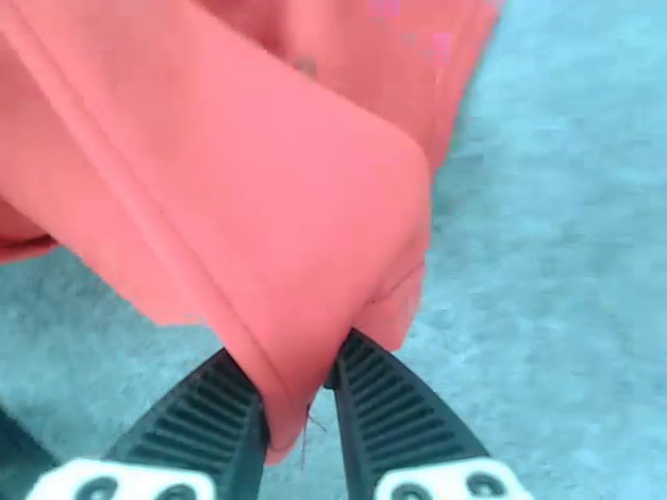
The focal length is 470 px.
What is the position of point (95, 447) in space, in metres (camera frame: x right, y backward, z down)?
(-0.140, -0.266, 0.111)

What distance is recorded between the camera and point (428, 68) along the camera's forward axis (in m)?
0.20

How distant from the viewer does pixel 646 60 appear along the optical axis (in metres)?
0.21

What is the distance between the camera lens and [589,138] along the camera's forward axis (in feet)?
0.72

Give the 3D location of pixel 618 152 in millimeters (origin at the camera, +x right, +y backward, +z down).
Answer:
(131, -224, -47)

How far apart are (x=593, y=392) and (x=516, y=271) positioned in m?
0.09

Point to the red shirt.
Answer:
(240, 198)

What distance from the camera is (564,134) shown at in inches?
8.66

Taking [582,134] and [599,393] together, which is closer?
[582,134]

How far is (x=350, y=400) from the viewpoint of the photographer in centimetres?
9.9

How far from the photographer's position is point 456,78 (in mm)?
199

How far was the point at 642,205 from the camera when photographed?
234 millimetres

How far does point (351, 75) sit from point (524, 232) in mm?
117

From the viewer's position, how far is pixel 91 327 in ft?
0.79

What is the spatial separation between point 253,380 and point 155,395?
0.579 ft

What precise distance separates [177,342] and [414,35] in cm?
18.7

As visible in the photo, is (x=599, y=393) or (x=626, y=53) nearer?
(x=626, y=53)
